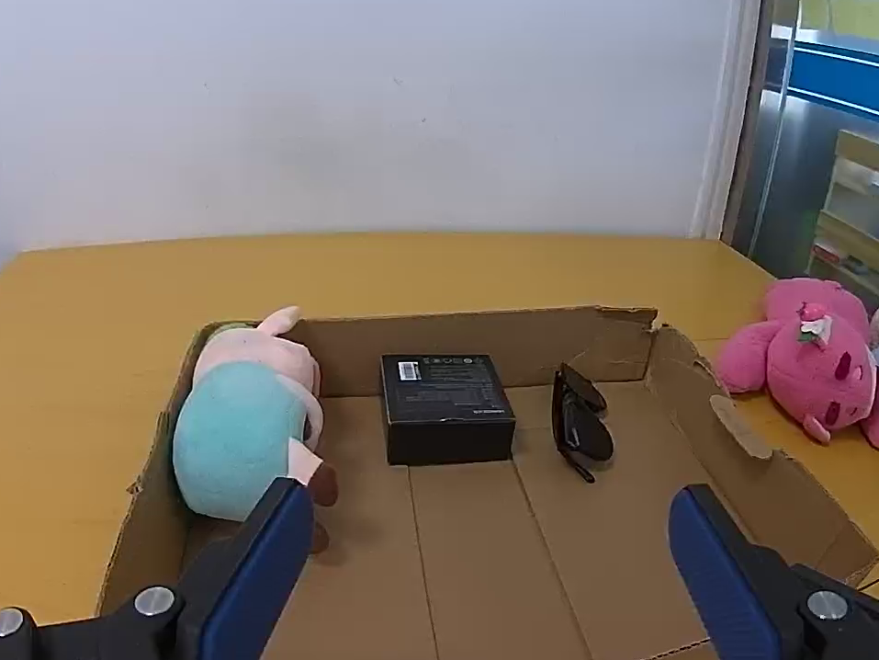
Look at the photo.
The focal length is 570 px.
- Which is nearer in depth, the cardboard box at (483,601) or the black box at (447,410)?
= cardboard box
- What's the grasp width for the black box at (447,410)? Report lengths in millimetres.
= 99
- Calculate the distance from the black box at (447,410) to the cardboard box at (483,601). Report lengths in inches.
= 6.1
